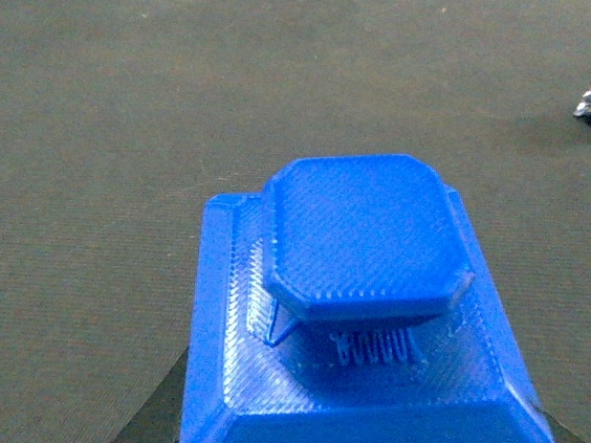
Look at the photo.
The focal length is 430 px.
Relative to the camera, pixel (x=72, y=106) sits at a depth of 333mm.
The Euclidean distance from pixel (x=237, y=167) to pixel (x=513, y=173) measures 178mm.
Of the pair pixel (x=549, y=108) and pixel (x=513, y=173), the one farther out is pixel (x=549, y=108).
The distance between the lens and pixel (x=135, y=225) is 245mm.
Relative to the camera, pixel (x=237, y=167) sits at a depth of 281mm.
